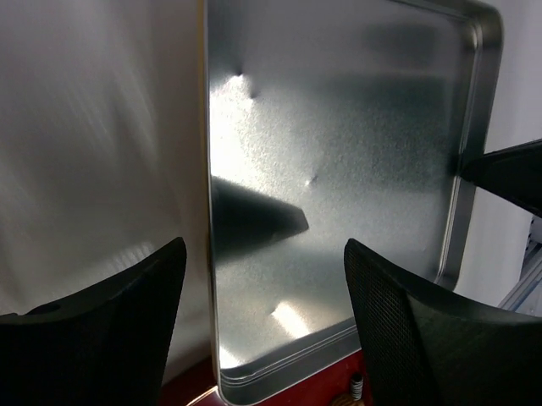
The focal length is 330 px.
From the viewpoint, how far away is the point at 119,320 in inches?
3.19

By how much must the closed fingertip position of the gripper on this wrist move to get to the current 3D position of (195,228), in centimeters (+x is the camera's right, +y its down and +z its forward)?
(-3.5, -0.6, 1.8)

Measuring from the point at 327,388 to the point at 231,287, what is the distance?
0.178 meters

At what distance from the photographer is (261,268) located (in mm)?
182

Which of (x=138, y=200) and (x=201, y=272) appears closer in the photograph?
(x=138, y=200)

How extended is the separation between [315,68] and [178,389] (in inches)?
7.16

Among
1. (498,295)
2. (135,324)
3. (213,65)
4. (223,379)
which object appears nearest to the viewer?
(135,324)

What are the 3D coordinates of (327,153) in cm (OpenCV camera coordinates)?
(2.9, -2.7, 17.6)

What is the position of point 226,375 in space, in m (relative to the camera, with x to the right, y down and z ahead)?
(-0.027, 0.101, 0.195)

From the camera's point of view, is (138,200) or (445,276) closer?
(138,200)

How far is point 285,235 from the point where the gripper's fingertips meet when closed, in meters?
0.035

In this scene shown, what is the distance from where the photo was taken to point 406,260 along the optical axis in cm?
24.1

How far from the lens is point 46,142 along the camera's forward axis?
0.394ft

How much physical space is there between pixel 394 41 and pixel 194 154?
12.1 centimetres

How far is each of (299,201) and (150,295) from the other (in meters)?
0.097

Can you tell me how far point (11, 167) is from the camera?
0.116m

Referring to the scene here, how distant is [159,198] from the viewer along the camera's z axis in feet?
0.497

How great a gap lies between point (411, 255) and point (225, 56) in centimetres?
18.9

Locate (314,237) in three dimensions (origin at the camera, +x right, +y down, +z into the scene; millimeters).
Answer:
(25, 19, 193)

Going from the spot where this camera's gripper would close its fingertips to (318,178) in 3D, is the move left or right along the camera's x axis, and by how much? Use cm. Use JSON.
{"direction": "right", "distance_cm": 2.9}

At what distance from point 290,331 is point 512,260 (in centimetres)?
45.9

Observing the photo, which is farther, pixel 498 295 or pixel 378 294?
pixel 498 295

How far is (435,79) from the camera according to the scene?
0.645ft

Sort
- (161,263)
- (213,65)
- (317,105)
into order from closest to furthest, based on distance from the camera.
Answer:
(161,263)
(213,65)
(317,105)

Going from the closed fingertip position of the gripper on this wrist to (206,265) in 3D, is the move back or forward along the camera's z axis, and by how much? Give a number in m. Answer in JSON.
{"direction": "forward", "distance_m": 0.028}

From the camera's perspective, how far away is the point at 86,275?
0.143 m

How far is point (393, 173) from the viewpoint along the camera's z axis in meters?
0.205
